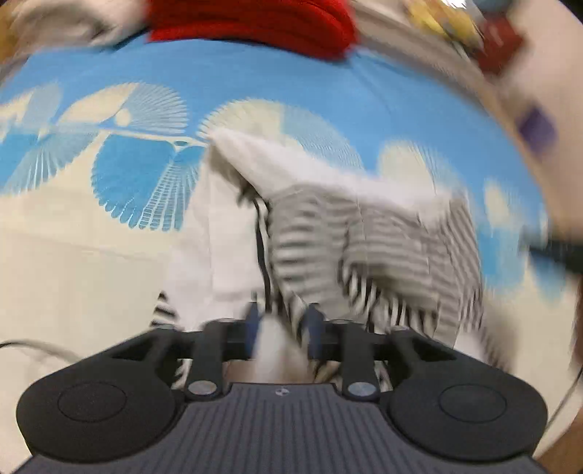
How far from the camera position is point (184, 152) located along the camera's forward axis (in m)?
0.346

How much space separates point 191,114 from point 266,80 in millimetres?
193

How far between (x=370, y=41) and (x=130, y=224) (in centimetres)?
106.0

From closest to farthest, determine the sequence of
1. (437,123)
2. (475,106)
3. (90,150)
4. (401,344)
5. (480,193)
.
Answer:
(401,344)
(90,150)
(480,193)
(437,123)
(475,106)

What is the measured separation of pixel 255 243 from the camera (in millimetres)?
293

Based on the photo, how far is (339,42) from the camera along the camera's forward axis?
542 mm

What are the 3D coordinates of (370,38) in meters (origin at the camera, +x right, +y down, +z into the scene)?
(0.343, -0.831, 0.828)

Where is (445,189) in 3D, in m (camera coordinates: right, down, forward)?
(0.309, -0.104, 0.450)

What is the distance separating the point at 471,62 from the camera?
0.852 meters

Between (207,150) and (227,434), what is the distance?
36.3cm

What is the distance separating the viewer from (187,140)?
1.174 ft

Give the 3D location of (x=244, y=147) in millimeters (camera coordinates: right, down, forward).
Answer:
(-50, -117, 315)

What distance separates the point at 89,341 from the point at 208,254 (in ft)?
0.531

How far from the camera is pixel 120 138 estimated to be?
1.096 ft

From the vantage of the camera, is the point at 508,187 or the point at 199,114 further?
the point at 508,187

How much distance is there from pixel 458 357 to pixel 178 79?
574 mm

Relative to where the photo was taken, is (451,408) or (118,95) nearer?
(451,408)

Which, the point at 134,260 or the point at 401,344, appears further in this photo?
the point at 134,260

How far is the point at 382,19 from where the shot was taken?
78.7cm

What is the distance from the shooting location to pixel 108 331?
8.60 inches

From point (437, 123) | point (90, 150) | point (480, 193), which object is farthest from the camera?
point (437, 123)

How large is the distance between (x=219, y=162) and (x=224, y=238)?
0.112m

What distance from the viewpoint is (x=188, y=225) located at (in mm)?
285
